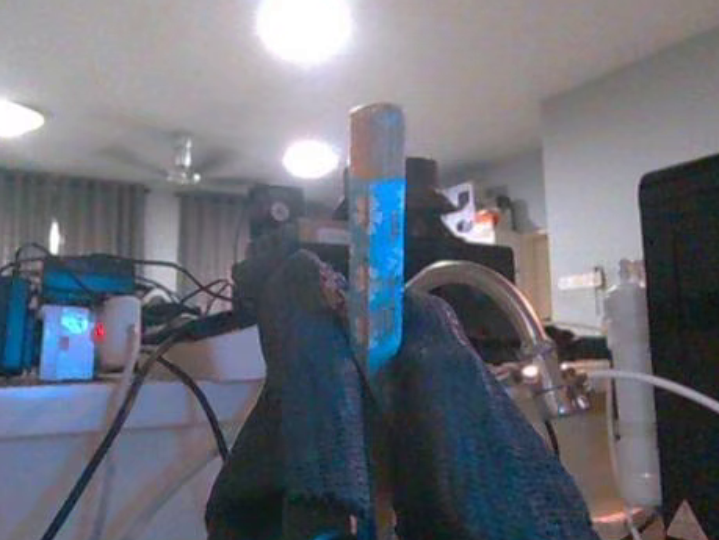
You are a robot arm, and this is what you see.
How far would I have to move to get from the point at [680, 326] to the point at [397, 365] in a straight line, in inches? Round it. 24 in
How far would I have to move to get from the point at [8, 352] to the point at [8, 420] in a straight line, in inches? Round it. 3 in
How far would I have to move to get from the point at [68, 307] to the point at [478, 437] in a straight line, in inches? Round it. 19 in
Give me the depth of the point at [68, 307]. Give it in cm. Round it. 49 cm
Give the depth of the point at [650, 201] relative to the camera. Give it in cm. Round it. 63 cm
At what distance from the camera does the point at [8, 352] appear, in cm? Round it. 48 cm
